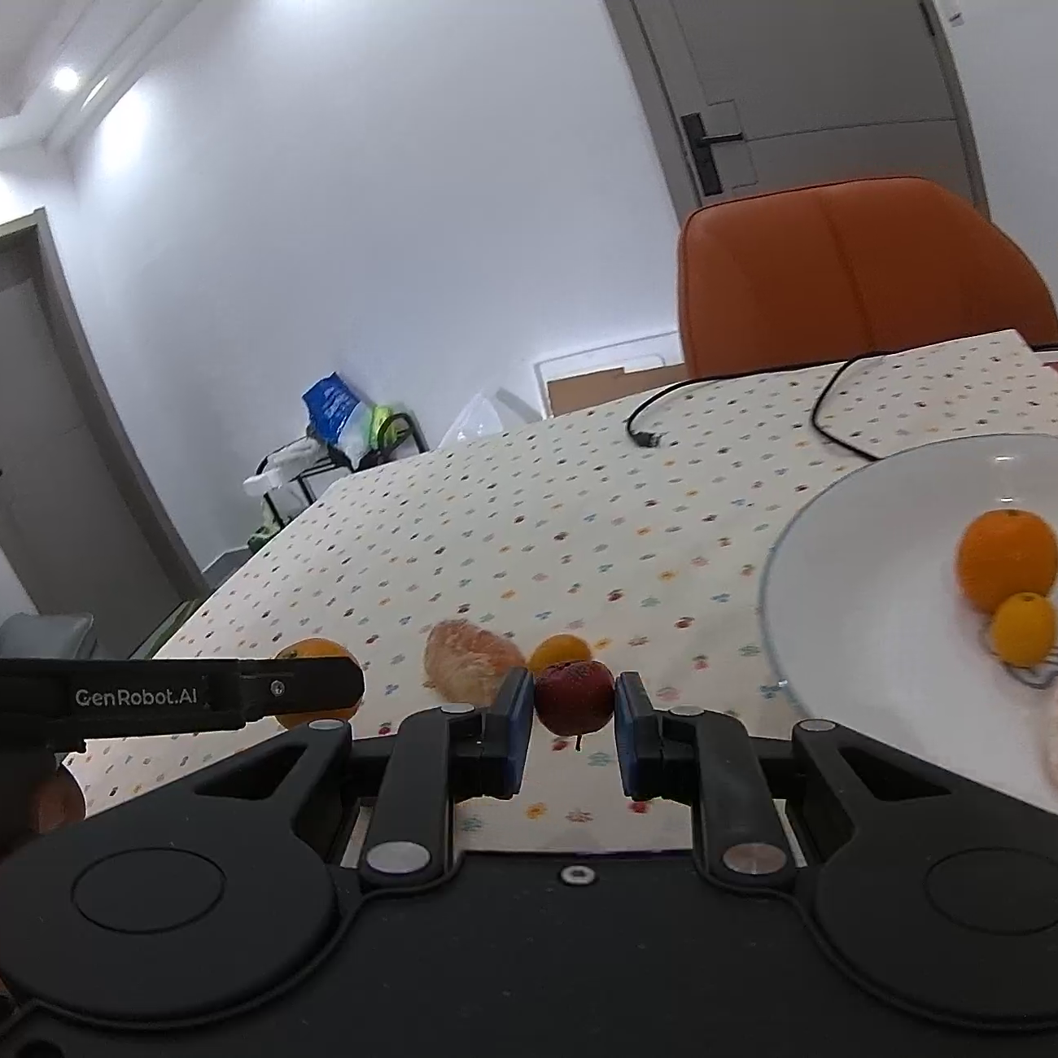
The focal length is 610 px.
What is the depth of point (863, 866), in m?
0.052
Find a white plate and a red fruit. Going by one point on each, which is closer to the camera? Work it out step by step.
White plate: pixel (875, 644), depth: about 20.2 cm
Red fruit: pixel (571, 692), depth: about 13.0 cm
Depths: 13.0 < 20.2
Answer: red fruit
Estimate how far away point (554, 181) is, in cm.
148.4
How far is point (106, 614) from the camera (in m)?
2.026
